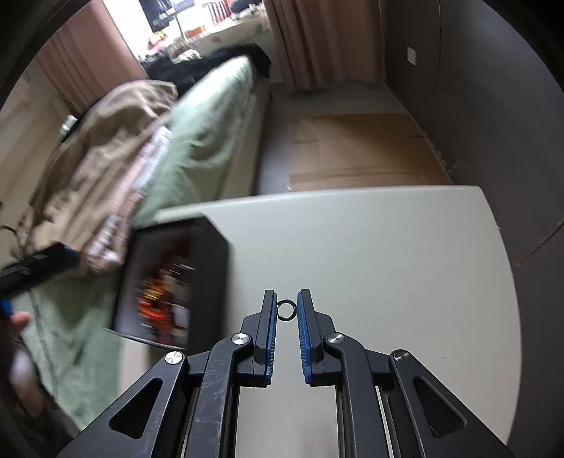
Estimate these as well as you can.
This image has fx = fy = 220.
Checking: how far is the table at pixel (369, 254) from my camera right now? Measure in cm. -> Close to 19.0 cm.
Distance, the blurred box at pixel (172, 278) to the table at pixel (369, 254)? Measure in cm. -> Somewhere around 18.9 cm.
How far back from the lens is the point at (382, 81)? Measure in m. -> 1.083 m, roughly.
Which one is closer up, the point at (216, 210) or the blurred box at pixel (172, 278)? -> the blurred box at pixel (172, 278)
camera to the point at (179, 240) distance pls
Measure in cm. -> Its depth is about 21.2 cm.
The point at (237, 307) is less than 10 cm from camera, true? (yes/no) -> no
